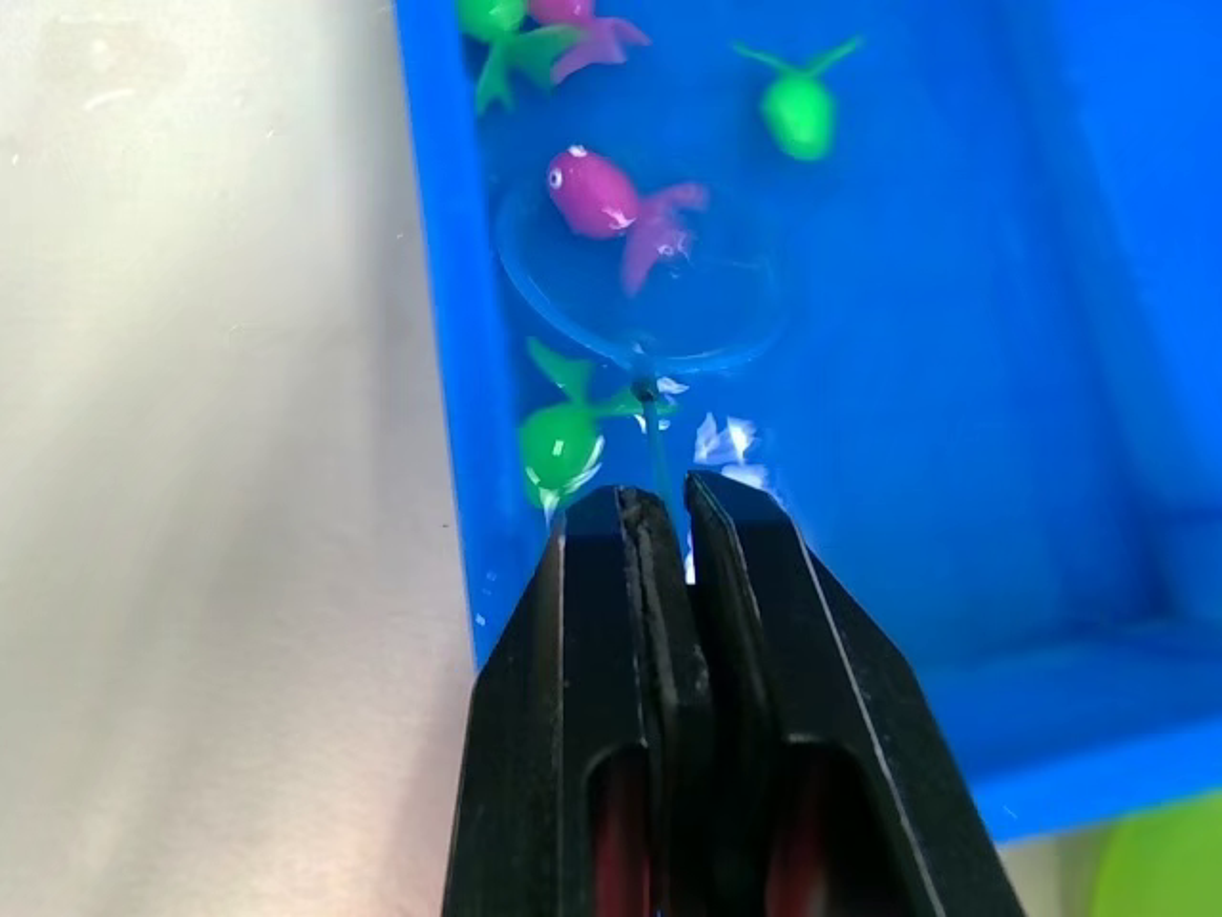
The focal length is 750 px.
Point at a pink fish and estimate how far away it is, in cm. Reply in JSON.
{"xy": [596, 199], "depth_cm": 17.0}
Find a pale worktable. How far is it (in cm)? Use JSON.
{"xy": [235, 654], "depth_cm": 17.0}
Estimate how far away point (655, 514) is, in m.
0.082
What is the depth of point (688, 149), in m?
0.186
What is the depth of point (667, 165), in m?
0.184
